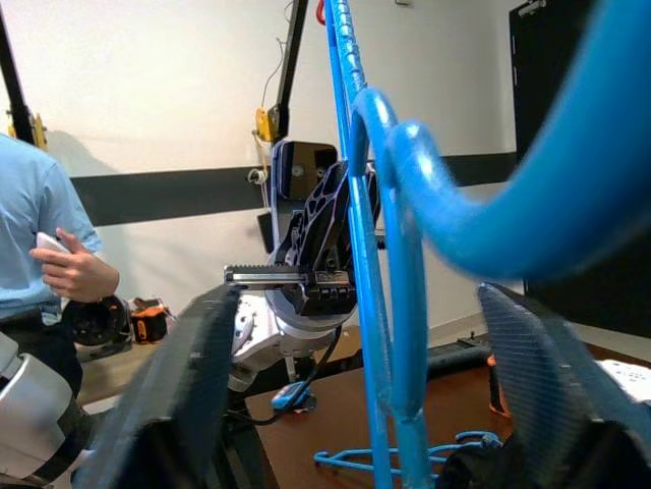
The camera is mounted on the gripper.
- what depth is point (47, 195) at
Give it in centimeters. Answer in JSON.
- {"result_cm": 91.9}
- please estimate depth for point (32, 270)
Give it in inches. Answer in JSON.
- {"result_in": 35.4}
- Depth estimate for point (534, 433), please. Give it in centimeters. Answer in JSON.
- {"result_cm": 8.1}
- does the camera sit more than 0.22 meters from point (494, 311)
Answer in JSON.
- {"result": false}
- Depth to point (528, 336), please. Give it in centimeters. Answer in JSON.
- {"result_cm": 8.6}
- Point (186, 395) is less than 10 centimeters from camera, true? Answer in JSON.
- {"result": true}
